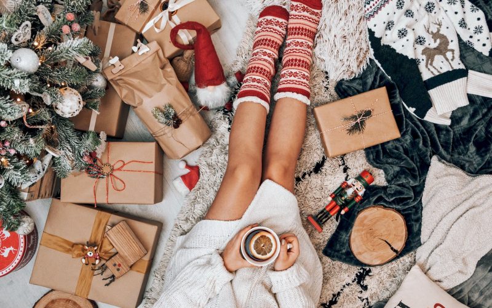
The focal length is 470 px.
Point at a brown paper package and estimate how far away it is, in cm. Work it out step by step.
Pixel: (157, 92)
Endpoints: (128, 56), (195, 149)
Span in pixels = √((195 - 128)² + (149 - 56)²) = 115 px
Real span ≈ 33.0 cm
Depth = focal length · real span / span in pixels = 470 · 33.0 / 115 = 134.9 cm
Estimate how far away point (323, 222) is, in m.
1.443
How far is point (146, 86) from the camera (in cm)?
135.8
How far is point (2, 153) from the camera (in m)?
1.117
